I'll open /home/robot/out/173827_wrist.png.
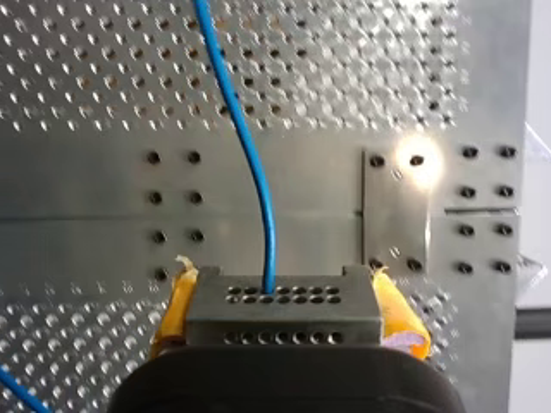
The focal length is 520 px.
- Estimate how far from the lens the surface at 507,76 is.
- About 15.6 inches
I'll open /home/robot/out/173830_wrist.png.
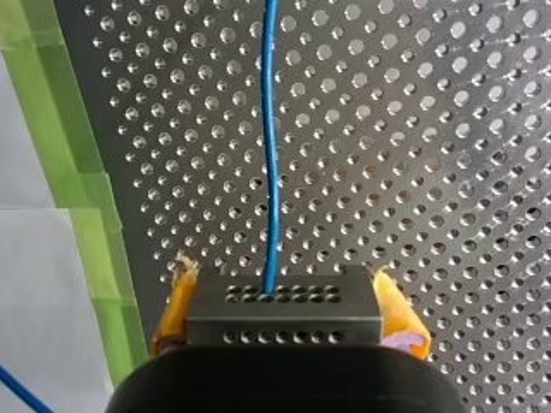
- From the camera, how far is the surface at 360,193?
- About 14.0 inches
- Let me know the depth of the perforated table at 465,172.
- About 13.3 inches
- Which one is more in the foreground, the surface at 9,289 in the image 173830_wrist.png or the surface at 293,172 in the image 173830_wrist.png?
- The surface at 293,172 in the image 173830_wrist.png
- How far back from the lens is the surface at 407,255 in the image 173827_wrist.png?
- About 16.0 inches
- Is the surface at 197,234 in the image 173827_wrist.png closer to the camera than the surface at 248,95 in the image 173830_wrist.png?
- Nope
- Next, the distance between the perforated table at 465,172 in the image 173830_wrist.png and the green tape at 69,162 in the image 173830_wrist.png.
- About 11.1 inches
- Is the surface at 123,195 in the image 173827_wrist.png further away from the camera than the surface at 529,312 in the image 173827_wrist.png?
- Nope
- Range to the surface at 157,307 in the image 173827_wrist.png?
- About 16.1 inches
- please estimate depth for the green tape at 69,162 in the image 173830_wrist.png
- About 15.4 inches
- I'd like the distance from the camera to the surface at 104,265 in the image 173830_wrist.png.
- About 16.5 inches
